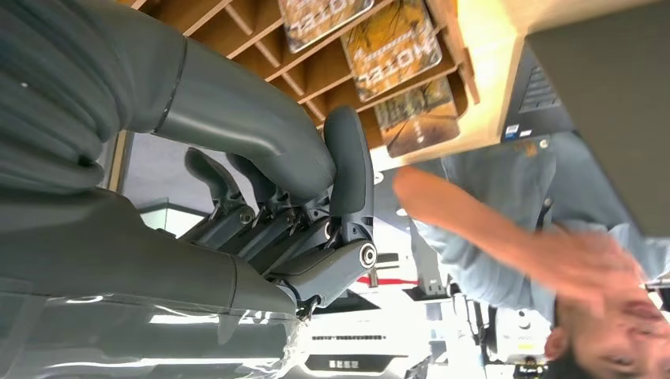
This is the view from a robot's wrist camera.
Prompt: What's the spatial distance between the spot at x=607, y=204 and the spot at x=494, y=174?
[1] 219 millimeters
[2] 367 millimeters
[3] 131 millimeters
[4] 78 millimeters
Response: [1]

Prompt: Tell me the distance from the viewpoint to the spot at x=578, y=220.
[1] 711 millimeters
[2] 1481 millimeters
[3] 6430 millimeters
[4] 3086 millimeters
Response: [1]

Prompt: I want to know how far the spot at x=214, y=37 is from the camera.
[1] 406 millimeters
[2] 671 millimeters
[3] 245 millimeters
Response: [3]

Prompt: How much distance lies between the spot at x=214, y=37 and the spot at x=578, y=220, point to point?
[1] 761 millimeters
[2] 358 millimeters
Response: [1]

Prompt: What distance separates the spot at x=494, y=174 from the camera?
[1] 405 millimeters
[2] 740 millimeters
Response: [2]

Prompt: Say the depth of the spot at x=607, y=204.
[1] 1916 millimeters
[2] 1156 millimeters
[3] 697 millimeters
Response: [3]

